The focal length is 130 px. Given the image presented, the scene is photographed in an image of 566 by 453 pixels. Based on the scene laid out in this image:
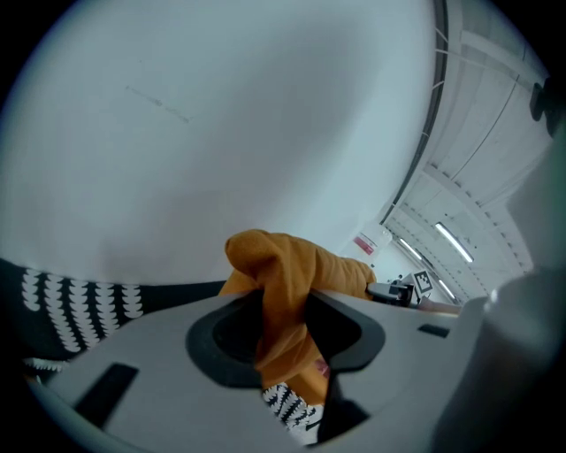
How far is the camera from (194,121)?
0.127 m

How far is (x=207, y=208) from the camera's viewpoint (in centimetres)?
22.4

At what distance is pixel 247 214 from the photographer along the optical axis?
0.296 m

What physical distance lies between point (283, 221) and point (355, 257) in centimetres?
86.4

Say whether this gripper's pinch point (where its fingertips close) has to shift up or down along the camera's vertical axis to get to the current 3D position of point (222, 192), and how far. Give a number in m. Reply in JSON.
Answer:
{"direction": "up", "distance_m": 0.113}

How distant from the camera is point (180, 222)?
20.4 cm

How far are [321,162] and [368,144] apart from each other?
27.1 cm

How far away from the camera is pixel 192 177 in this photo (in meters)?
0.174

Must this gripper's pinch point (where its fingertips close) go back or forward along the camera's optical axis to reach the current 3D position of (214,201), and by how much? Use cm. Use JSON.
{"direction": "forward", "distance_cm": 11.4}

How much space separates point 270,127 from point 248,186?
0.370 ft

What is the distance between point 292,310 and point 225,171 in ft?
0.708

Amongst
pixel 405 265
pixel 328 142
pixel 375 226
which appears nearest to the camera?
pixel 328 142

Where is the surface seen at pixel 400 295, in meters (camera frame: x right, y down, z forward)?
(0.252, 0.150, 0.213)

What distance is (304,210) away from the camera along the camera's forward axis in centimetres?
43.8

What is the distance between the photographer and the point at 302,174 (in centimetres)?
31.8

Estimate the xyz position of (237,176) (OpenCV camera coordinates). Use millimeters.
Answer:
(-80, -87, 221)

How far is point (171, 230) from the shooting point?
19.9cm

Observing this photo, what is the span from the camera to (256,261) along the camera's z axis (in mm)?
94

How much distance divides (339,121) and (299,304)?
0.379 m

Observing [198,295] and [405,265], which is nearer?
[198,295]

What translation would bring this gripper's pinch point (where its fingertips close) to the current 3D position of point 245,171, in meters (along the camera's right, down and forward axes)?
(-0.075, -0.151, 0.114)

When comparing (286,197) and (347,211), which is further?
(347,211)

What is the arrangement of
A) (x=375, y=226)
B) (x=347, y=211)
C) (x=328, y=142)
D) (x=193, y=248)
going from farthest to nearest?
(x=375, y=226) > (x=347, y=211) > (x=328, y=142) > (x=193, y=248)

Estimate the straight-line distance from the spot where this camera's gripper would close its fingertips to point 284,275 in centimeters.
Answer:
2.8

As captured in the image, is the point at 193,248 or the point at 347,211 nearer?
the point at 193,248

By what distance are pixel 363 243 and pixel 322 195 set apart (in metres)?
0.764

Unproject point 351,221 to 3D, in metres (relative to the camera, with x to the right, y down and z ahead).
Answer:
(0.562, -0.033, 1.026)
